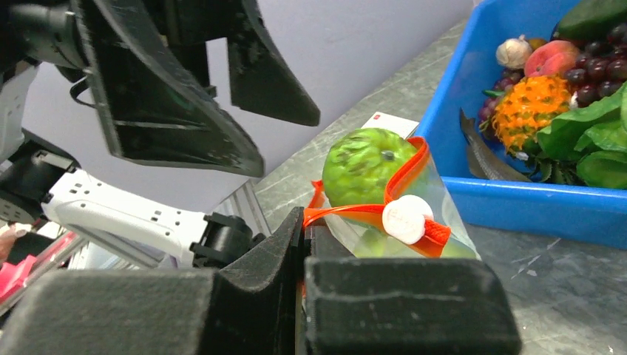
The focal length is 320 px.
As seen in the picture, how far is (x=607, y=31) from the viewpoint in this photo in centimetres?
35.7

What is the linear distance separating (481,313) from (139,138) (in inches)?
7.44

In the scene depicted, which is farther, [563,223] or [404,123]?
[404,123]

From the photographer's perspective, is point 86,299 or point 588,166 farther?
point 588,166

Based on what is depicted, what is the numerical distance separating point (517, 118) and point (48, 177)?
0.586m

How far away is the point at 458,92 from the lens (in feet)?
1.465

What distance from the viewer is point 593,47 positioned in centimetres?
37.2

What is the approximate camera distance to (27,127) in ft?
1.799

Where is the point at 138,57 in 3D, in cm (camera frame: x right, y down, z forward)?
(-8.1, -5.3, 14.3)

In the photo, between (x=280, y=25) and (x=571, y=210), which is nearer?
(x=571, y=210)

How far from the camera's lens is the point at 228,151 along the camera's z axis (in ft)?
0.550

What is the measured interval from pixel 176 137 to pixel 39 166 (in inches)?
14.25

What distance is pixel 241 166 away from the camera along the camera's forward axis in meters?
0.169

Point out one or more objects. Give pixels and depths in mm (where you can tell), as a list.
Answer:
- grey fish (484, 155): 419 mm
- white card (388, 122)
- orange spiky fruit (529, 107): 369 mm
- zipper (347, 211)

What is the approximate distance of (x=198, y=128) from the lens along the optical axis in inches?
6.50

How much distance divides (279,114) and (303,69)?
49.0 centimetres

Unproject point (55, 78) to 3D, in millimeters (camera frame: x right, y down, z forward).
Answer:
(-441, -162, 529)

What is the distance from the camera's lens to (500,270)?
1.206ft
